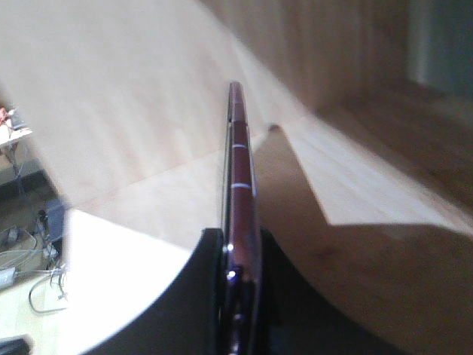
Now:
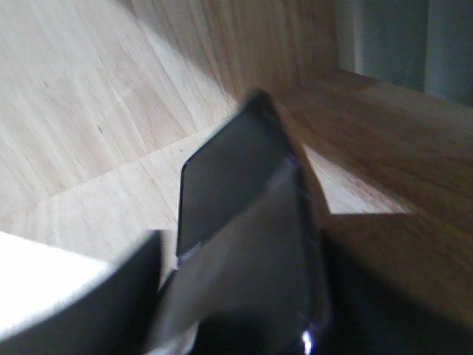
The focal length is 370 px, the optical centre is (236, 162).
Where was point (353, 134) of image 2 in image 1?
[425, 147]
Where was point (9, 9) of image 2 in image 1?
[114, 13]
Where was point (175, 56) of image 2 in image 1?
[253, 62]
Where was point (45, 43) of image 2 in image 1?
[141, 45]
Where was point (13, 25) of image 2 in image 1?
[116, 27]
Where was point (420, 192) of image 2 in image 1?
out of view
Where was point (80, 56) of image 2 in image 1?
[170, 59]
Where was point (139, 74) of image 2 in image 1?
[219, 77]
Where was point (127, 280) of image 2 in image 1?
on the gripper
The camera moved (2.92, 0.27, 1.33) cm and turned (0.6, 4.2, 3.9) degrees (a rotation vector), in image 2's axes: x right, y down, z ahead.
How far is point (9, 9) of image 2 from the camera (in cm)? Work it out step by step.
Same point in image 1: (114, 13)
Lens distortion: small
Without the rotation = (114, 13) rotated by (-0.6, -4.2, -3.9) degrees = (74, 23)
Shift in x = 74 - 9 = 65 px
Pixels from centre = 74 - 236 = -162 px
Depth = (focal length × move right - pixels from centre × move ahead) / shift = (370 × 2.92 - (-162) × 1.33) / 65 = (1080.4 - (-215.46)) / 65 = 1295.86 / 65 = 19.9 cm
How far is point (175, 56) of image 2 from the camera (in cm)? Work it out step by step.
Same point in image 1: (253, 62)
Lens distortion: small
Without the rotation = (253, 62) rotated by (-0.6, -4.2, -3.9) degrees = (219, 66)
Shift in x = 219 - 175 = 44 px
Pixels from centre = 219 - 236 = -17 px
Depth = (focal length × move right - pixels from centre × move ahead) / shift = (370 × 2.92 - (-17) × 1.33) / 44 = (1080.4 - (-22.61)) / 44 = 1103.01 / 44 = 25.1 cm
